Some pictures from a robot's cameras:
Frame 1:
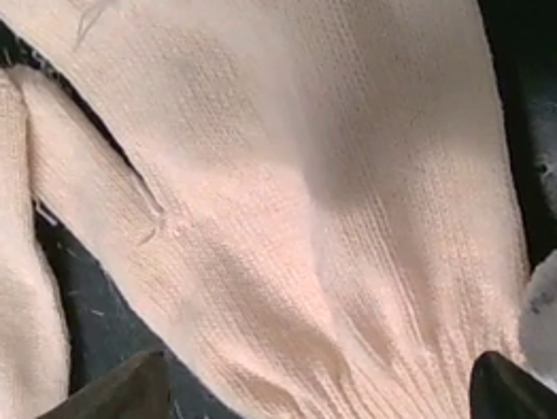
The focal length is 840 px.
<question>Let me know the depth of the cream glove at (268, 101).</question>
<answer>16.9 cm.</answer>
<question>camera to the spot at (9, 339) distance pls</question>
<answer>24.6 cm.</answer>
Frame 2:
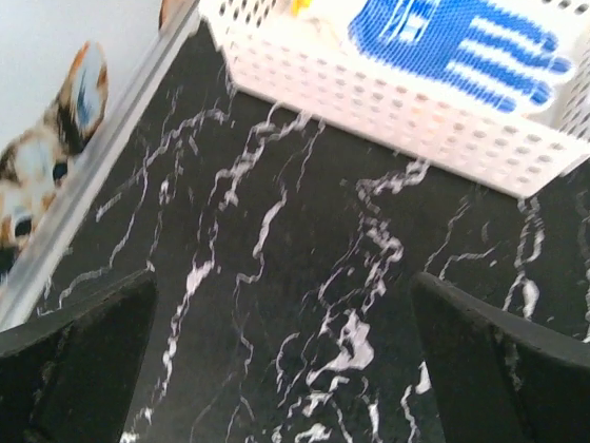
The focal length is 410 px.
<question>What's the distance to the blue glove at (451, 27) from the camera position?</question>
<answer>34.5 cm.</answer>
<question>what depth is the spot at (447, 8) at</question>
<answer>34.9 cm.</answer>
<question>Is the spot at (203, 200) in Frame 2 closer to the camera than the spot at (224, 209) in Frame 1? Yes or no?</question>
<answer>No.</answer>
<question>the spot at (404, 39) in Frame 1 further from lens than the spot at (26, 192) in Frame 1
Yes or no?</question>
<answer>No.</answer>
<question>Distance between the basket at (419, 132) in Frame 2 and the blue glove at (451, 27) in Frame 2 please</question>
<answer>10.5 cm.</answer>
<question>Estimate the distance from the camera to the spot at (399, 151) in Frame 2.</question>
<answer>34.7 cm.</answer>
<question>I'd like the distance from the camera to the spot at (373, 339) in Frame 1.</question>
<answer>17.3 cm.</answer>
